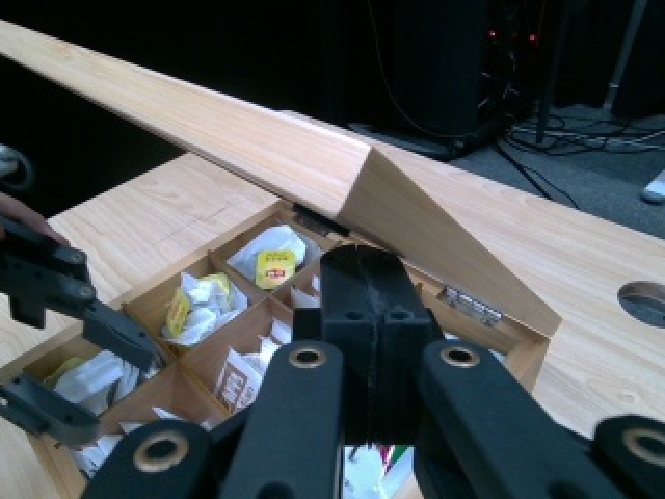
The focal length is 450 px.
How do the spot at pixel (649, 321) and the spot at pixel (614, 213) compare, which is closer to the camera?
The spot at pixel (649, 321).
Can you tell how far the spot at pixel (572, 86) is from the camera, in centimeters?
218.0 centimetres.
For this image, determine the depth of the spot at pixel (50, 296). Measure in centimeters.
21.8 centimetres.
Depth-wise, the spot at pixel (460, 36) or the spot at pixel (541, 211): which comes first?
The spot at pixel (541, 211).
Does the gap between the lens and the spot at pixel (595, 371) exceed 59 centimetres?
No.
